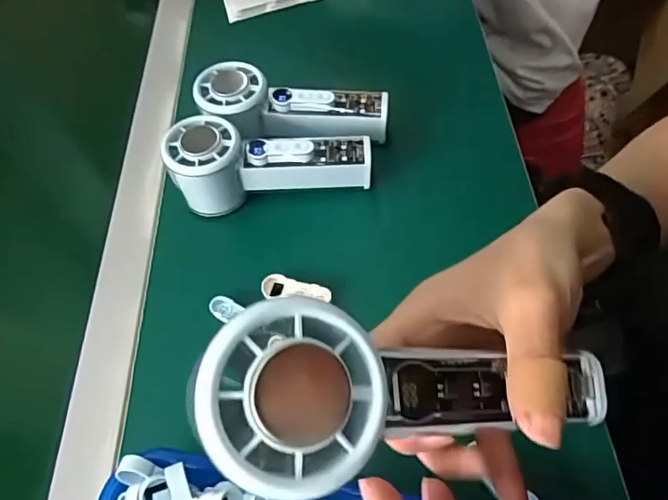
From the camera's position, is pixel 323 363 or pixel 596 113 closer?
pixel 323 363

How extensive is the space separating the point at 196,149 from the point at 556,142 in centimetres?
68.6

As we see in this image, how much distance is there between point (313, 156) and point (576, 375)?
0.823 ft

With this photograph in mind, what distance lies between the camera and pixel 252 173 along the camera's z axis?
39.5cm

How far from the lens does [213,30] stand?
0.564 metres

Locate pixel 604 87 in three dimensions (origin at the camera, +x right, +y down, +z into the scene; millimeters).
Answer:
(670, -404, 1297)

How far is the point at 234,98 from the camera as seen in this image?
0.408 meters

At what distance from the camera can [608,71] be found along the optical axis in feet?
4.311

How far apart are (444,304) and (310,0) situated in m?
0.470

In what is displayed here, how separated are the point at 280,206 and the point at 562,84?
0.534 meters

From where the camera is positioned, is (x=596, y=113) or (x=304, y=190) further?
(x=596, y=113)

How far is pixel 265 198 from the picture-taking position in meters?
0.419

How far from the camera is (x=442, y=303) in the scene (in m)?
0.211

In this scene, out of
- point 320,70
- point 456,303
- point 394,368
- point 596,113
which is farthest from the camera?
point 596,113

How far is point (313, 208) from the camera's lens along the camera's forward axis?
16.81 inches

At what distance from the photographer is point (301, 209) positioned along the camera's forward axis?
0.427 metres

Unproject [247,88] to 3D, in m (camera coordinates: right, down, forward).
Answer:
(-0.068, -0.127, 0.413)

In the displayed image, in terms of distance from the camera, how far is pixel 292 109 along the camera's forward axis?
1.382ft

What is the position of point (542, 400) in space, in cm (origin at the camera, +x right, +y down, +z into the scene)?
(6.7, 4.9, 16.6)

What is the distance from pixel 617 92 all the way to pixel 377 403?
55.09 inches

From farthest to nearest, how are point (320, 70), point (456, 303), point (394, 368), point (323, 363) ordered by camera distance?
point (320, 70)
point (456, 303)
point (394, 368)
point (323, 363)

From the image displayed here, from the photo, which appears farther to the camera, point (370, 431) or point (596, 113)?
point (596, 113)

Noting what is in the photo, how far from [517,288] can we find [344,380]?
0.083 m
